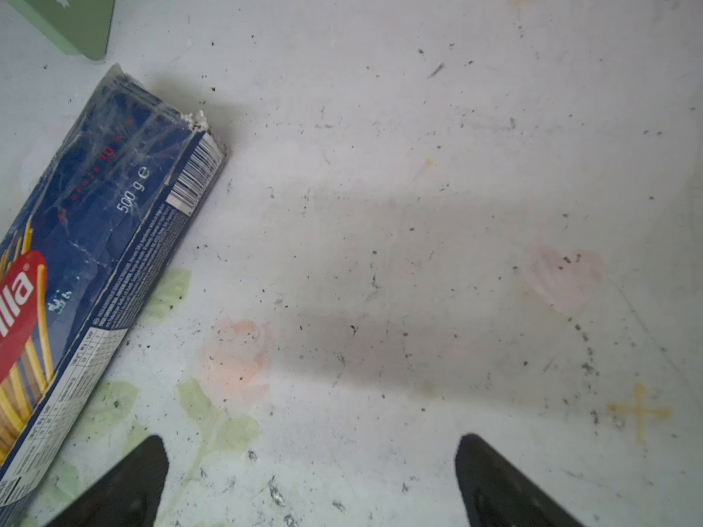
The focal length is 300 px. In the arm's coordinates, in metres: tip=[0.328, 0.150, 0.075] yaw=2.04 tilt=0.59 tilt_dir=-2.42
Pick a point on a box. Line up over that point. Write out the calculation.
Box: pixel (78, 258)
Going straight down, the gripper lands at: (328, 394)
Gap right in the picture ≈ -0.117 m
Gap up in the picture ≈ 0.066 m
Picture right, in the arm's axes = (cos(yaw), sin(yaw)) = (cos(2.04), sin(2.04)) = (-0.452, 0.892)
Picture up, in the arm's axes = (-sin(yaw), cos(yaw)) = (-0.892, -0.452)
Move = gap right × picture right + gap up × picture up = -0.117 × (-0.452, 0.892) + 0.066 × (-0.892, -0.452) = (-0.006, -0.134) m
New position = tip + move = (0.328, 0.150) + (-0.006, -0.134) = (0.322, 0.016) m
Length of the move = √((-0.006)² + (-0.134)²) = 0.134 m
Lined up before the move (within 0.02 m)? 0.134 ≥ 0.02, so no
